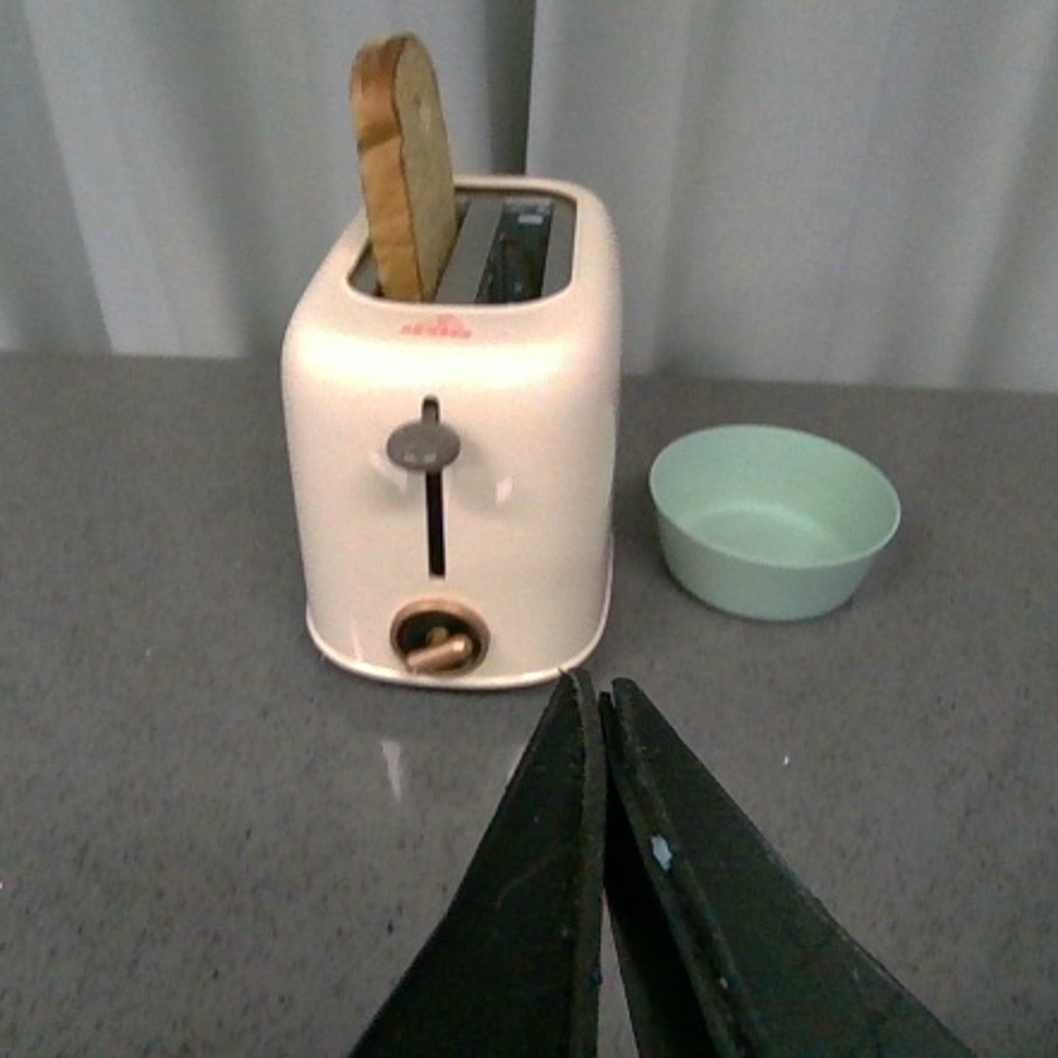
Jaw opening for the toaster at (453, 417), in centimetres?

12.0 cm, roughly.

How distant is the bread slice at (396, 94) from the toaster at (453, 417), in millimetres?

Approximately 126 mm.

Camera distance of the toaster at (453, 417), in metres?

0.322 m or so.

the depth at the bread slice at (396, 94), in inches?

13.7 in, roughly.

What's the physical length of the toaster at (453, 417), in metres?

Somewhere around 0.179 m.

